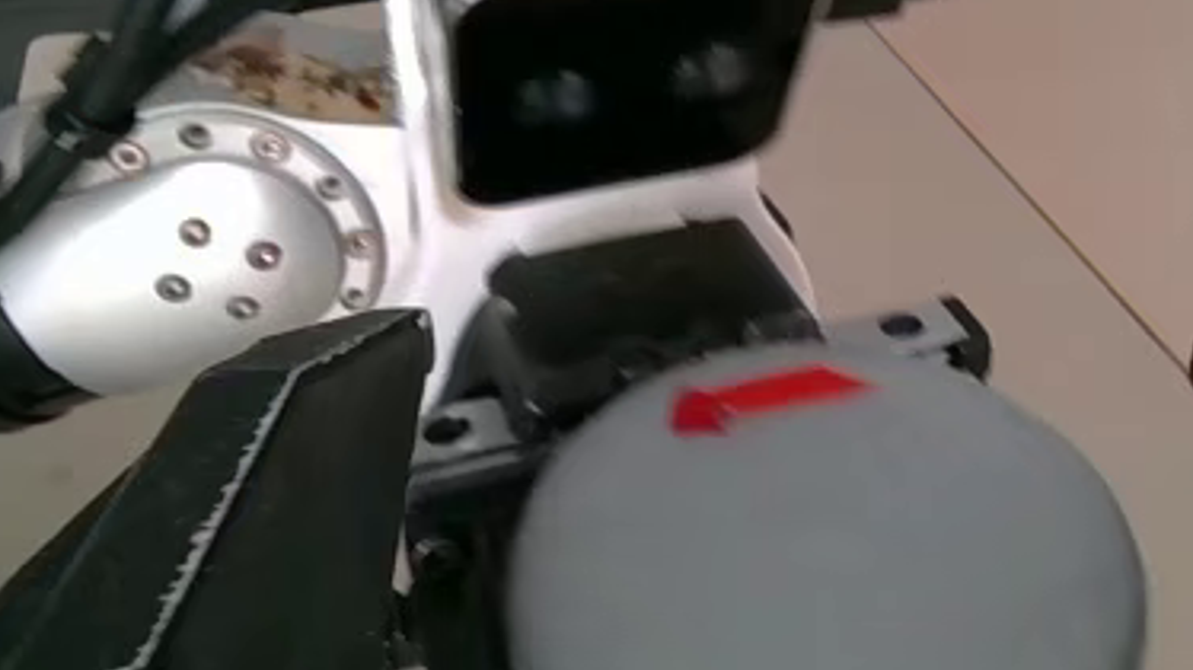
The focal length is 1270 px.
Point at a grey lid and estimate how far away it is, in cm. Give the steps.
Pixel: (824, 639)
Edge pixels: (511, 623), (1143, 623)
Span in pixels = 1143 − 511 = 632 px
True span ≈ 4.5 cm
Distance = focal length × true span / span in pixels = 1270 × 4.5 / 632 = 9.0 cm
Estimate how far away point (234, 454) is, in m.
0.070
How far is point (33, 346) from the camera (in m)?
0.220
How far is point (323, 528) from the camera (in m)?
0.076
